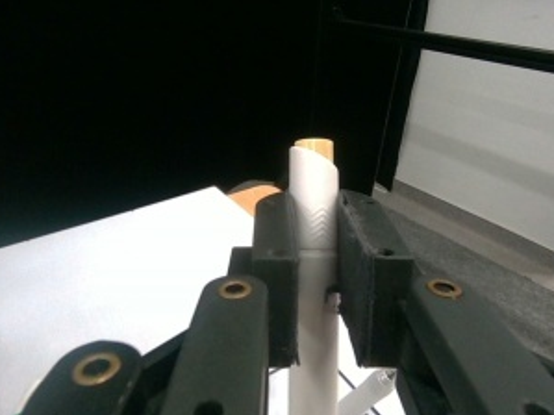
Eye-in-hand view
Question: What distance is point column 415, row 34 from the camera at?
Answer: Estimated at 101.3 centimeters.

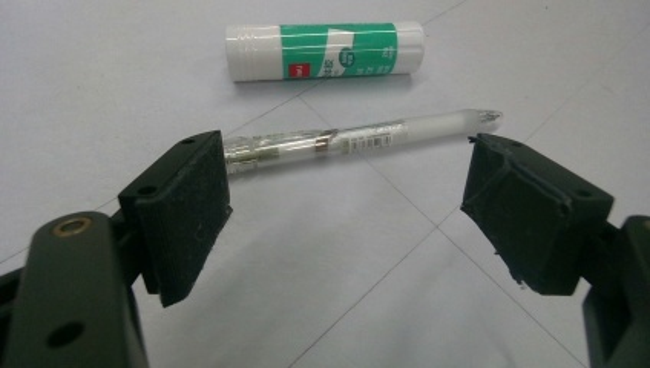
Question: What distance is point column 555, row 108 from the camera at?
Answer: Estimated at 17.8 centimeters.

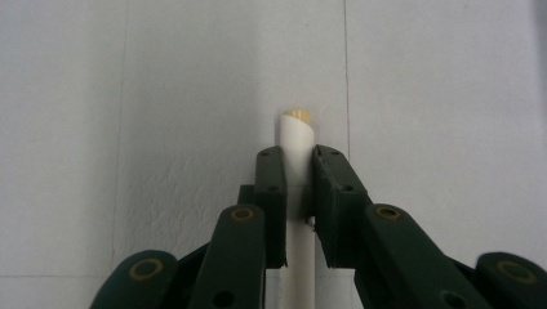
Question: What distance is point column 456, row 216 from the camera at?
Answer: Estimated at 11.2 centimeters.

